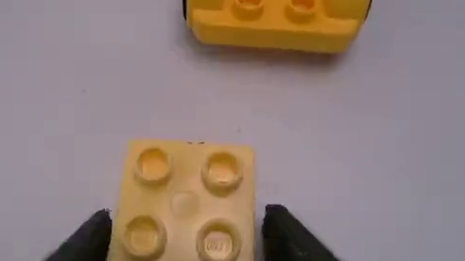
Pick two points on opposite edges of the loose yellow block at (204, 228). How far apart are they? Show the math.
Real size ≈ 3.0 cm
Edge pixels: (112, 228), (255, 228)
Apparent size = 255 - 112 = 143 px
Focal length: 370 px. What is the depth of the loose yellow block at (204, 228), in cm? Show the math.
Distance from the camera = focal length × real size / apparent size = 370 × 3.0 / 143 = 7.8 cm
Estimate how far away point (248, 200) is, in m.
0.08
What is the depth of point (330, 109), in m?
0.12
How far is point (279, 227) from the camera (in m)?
0.08
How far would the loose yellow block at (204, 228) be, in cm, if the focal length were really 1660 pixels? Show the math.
Distance from the camera = focal length × real size / apparent size = 1660 × 3.0 / 143 = 34.8 cm
